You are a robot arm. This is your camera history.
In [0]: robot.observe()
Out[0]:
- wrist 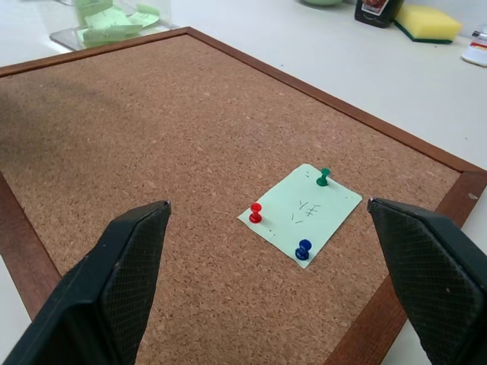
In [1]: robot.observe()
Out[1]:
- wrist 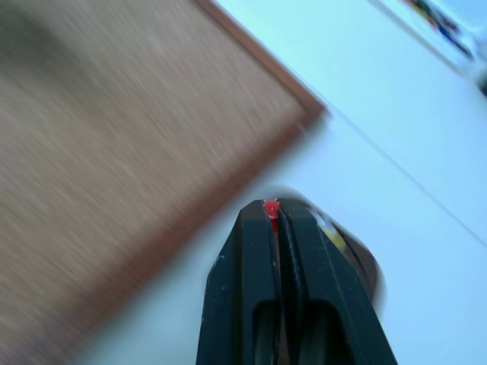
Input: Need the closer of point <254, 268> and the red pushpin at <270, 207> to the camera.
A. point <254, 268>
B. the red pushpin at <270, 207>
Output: A
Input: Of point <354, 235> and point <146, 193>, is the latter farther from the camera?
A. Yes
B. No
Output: B
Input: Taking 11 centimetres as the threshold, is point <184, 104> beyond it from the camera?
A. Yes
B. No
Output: A
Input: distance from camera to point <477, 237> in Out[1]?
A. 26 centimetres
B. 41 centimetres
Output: A
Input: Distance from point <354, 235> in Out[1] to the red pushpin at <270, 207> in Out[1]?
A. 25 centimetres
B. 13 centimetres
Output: B
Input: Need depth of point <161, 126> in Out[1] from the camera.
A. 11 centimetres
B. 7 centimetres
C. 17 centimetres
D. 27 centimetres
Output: C
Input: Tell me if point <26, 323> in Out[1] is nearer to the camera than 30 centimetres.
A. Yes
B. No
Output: A
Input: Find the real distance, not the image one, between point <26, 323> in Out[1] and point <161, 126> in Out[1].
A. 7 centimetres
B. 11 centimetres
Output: B
